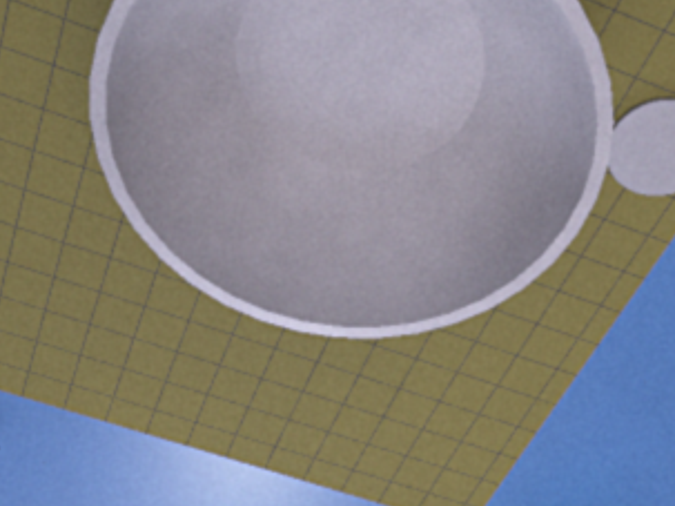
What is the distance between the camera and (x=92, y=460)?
1.136 feet

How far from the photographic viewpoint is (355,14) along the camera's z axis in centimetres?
24.8

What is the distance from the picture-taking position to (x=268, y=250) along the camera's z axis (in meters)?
0.266

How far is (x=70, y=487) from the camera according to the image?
0.354 meters

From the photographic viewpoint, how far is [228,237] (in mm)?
263

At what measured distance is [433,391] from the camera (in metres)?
0.318

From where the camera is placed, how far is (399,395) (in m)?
0.320
